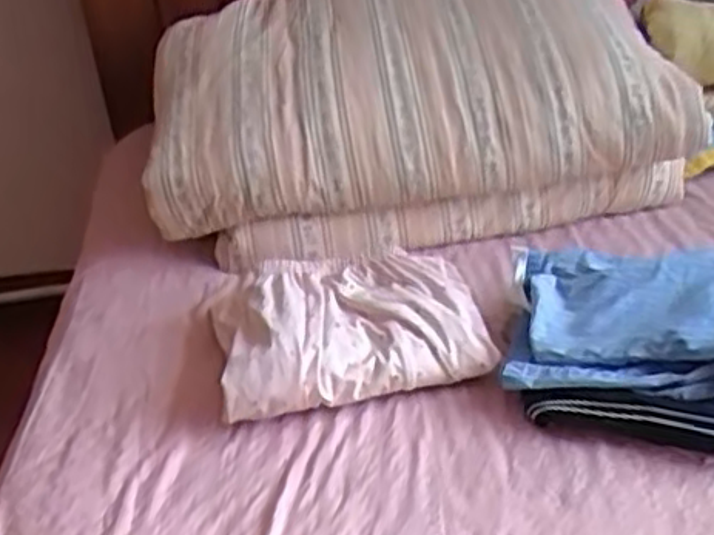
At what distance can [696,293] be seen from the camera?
0.877 metres

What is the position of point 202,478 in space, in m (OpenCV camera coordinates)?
(-0.140, 0.192, 0.831)

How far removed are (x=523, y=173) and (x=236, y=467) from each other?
556 millimetres

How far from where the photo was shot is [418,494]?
0.814 meters

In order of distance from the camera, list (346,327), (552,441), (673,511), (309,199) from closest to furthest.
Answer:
(673,511), (552,441), (346,327), (309,199)

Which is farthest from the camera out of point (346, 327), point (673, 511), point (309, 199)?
point (309, 199)

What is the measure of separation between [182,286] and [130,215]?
20.69 inches

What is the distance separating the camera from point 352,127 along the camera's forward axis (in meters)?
1.150

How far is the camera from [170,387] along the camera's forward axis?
3.171 ft

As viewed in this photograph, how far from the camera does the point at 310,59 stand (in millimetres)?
1217

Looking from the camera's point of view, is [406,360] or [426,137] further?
[426,137]

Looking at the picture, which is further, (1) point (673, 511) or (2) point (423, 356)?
(2) point (423, 356)

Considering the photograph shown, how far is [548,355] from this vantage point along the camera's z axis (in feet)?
2.864

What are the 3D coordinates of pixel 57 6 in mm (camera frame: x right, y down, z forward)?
(-526, -459, 1612)

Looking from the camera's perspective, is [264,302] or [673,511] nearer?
[673,511]

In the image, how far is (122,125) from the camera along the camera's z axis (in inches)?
62.90

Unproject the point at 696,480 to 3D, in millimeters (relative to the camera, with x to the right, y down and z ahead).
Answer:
(293, 184, 775)

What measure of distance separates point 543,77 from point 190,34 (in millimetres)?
516

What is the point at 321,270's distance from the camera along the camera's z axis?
100.4cm

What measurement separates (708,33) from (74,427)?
919 mm

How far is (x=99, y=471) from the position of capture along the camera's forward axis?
2.817ft

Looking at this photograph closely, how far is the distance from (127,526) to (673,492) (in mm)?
468

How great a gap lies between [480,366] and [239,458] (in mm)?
252
